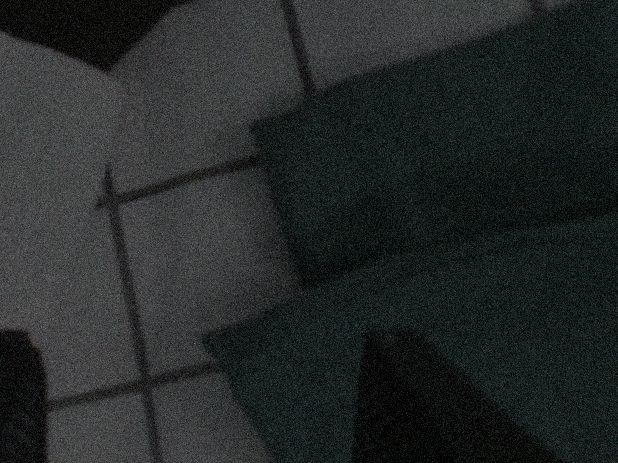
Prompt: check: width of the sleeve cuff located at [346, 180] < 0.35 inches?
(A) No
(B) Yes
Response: (A)

